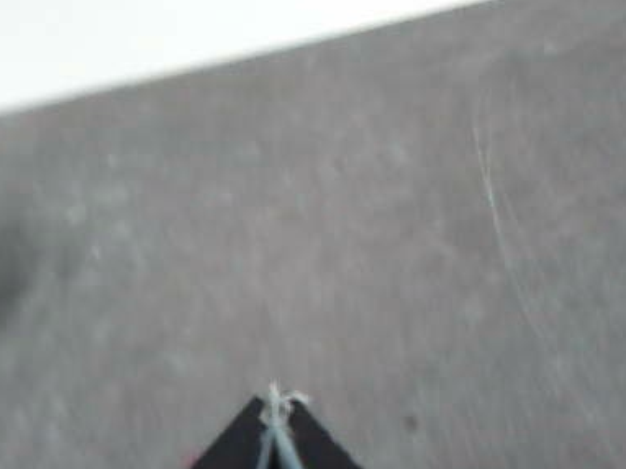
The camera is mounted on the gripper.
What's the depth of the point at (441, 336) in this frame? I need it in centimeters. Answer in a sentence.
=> The point at (441, 336) lies at roughly 33.2 cm from the camera.
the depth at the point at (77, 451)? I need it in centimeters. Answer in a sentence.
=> The depth of the point at (77, 451) is 31.1 cm.
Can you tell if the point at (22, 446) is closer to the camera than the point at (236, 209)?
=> yes
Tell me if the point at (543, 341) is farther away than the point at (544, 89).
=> no
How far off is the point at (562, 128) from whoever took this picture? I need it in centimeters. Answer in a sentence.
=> The z-distance from the camera to the point at (562, 128) is 48.2 cm.
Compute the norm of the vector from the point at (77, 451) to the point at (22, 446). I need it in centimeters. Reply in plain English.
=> Straight-line distance, the point at (77, 451) to the point at (22, 446): 2.9 cm.
